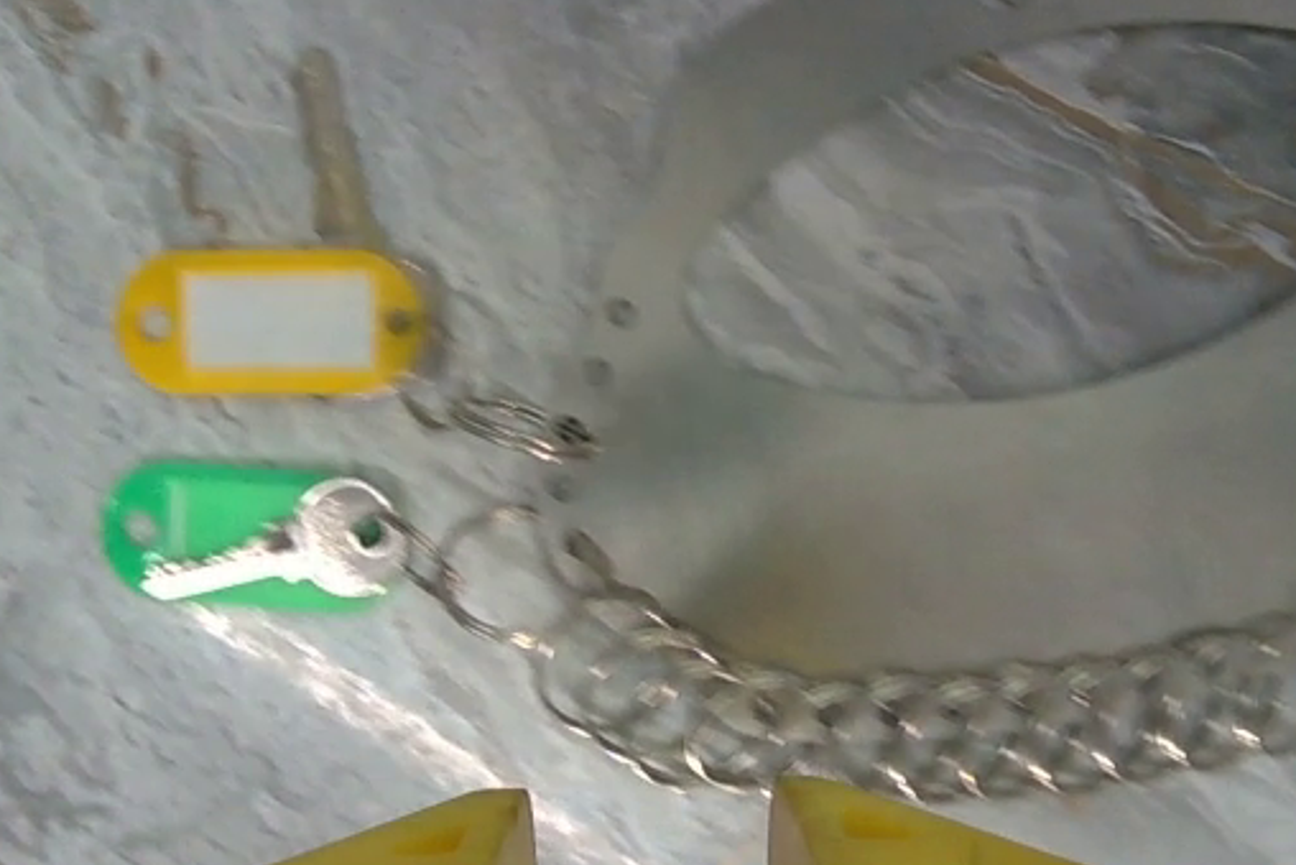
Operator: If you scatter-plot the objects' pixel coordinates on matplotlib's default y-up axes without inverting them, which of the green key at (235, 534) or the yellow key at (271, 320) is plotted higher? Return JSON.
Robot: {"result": "the green key"}
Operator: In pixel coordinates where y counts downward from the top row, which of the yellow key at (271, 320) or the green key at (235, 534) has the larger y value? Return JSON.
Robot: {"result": "the green key"}
